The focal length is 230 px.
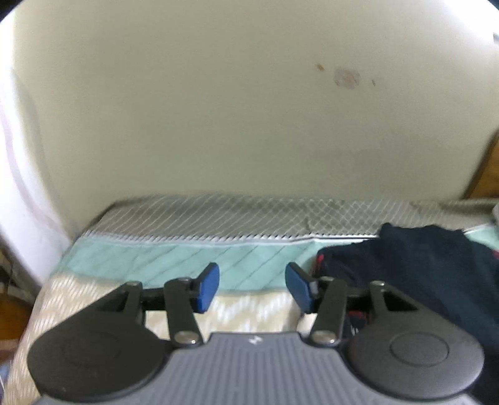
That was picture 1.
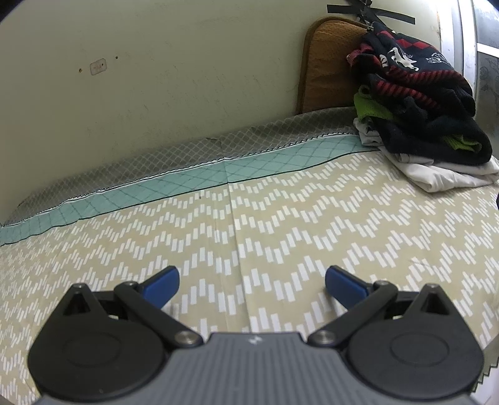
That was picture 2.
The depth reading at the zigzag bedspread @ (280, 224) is 22.4 centimetres.
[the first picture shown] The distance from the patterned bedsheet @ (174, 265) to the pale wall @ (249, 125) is 20.5 centimetres.
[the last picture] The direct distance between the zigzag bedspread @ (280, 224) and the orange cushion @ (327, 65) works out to 31.0 centimetres.
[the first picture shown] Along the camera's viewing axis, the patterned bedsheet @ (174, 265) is 26.1 centimetres out.
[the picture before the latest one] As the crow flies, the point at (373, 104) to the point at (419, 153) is 13.3 centimetres.
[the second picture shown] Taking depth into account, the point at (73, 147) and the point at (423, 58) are 64.1 centimetres apart.
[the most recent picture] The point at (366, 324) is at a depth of 6.6 centimetres.
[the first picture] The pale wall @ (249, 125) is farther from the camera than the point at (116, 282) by 5.7 centimetres.
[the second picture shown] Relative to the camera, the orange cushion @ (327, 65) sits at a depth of 33.5 centimetres.
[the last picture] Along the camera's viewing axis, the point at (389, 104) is 25.0 centimetres out.
